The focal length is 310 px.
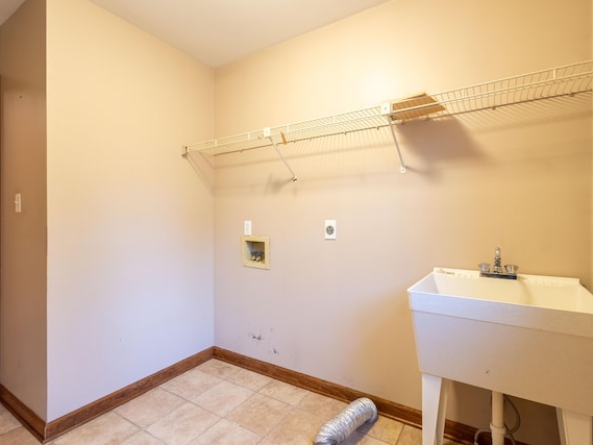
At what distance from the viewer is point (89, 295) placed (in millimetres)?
1790

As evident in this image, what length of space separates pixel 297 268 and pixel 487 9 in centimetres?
176

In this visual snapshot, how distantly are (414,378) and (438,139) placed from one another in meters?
1.32

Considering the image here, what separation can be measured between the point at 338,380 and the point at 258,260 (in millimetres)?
992

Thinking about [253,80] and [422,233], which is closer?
[422,233]

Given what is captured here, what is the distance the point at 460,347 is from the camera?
1.16 meters

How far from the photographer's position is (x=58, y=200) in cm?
166

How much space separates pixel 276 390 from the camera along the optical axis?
2089 millimetres

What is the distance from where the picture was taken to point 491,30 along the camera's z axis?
1.51 meters

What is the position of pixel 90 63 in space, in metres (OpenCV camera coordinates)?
(-1.20, -0.93, 1.80)

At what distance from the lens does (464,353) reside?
1.16 meters

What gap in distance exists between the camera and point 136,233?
2.03 meters

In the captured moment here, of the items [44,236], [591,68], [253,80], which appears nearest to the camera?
[591,68]

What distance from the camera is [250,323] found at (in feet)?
7.78

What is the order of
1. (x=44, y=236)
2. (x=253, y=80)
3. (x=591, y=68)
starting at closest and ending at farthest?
1. (x=591, y=68)
2. (x=44, y=236)
3. (x=253, y=80)

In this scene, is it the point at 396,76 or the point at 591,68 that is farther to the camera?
the point at 396,76

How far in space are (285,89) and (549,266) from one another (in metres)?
1.85

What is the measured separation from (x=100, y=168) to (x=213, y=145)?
747 mm

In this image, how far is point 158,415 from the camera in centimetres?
183

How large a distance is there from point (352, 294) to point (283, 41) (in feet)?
5.89

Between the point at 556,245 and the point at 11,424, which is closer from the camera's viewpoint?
the point at 556,245

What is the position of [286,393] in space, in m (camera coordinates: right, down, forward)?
(-0.07, 1.14, 2.05)

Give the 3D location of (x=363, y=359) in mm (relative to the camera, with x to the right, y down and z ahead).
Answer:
(407, 834, 1887)
